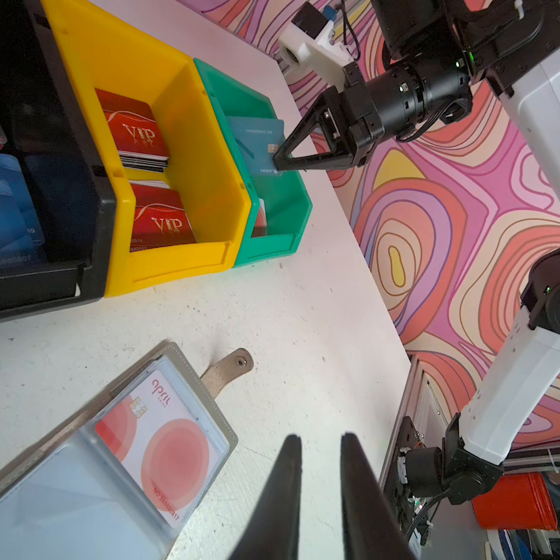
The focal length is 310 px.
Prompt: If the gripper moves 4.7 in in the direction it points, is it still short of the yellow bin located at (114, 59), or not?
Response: Yes.

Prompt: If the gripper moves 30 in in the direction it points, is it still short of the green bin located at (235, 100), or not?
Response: No.

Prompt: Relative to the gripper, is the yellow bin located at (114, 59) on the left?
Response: Yes.

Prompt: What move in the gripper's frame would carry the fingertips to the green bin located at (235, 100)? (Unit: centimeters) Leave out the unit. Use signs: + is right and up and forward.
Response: -9.2, 9.5, 34.3

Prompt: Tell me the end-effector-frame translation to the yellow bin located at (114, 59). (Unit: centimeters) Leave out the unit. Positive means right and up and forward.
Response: -16.0, 12.0, 23.5

